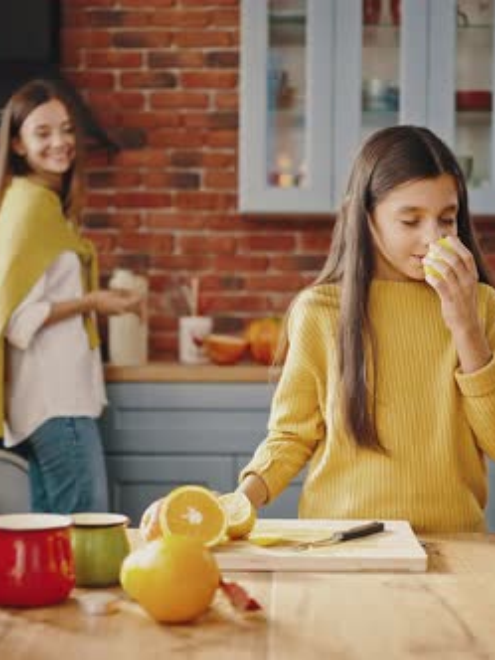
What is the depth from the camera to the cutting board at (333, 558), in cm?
143.4
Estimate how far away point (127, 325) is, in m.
3.861
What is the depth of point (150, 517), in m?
1.509
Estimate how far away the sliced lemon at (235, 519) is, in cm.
154.3
